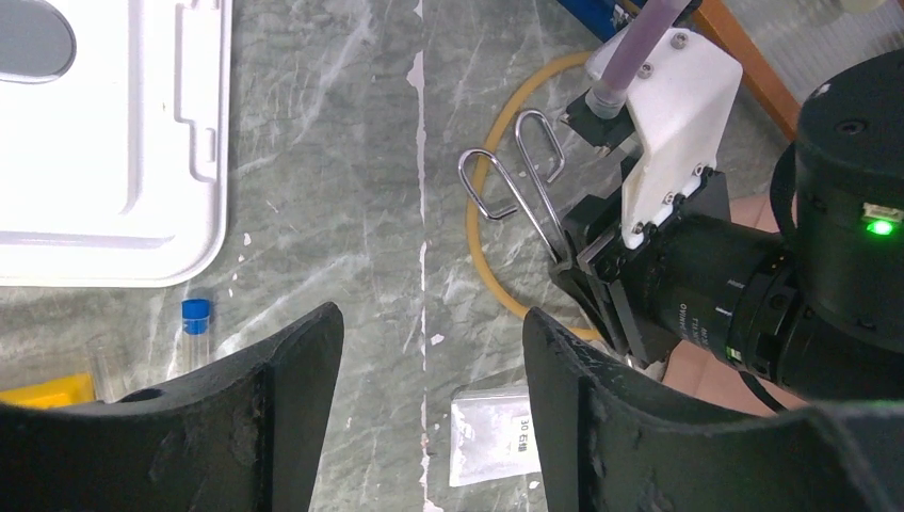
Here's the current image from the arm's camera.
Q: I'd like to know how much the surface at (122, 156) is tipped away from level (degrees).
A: 2
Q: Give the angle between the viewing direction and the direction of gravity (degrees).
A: 22
